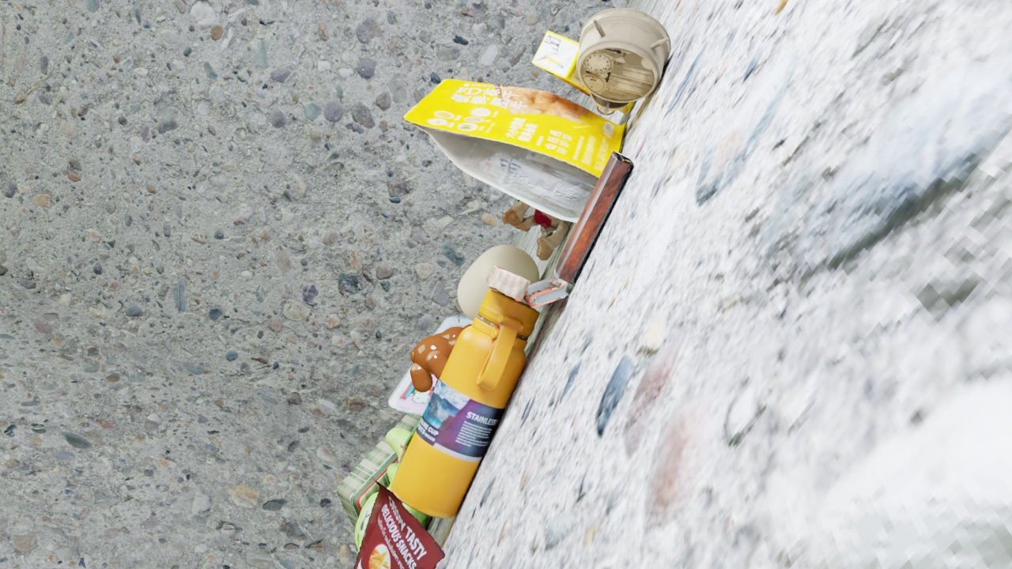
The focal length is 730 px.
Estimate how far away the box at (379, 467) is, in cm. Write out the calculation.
Opposite edges: (417, 416), (348, 517)
True size ~ 19.6 cm
Apparent size = sqrt((417 - 348)**2 + (517 - 416)**2) = 122 px
Distance = focal length * true size / apparent size = 730 * 19.6 / 122 = 117.3 cm
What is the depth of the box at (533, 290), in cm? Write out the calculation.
Opposite edges: (488, 279), (568, 296)
True size ~ 8.4 cm
Apparent size = sqrt((568 - 488)**2 + (296 - 279)**2) = 82 px
Distance = focal length * true size / apparent size = 730 * 8.4 / 82 = 74.8 cm
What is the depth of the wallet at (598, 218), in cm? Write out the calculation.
Opposite edges: (624, 156), (560, 280)
True size ~ 13.1 cm
Apparent size = sqrt((624 - 560)**2 + (280 - 156)**2) = 140 px
Distance = focal length * true size / apparent size = 730 * 13.1 / 140 = 68.3 cm
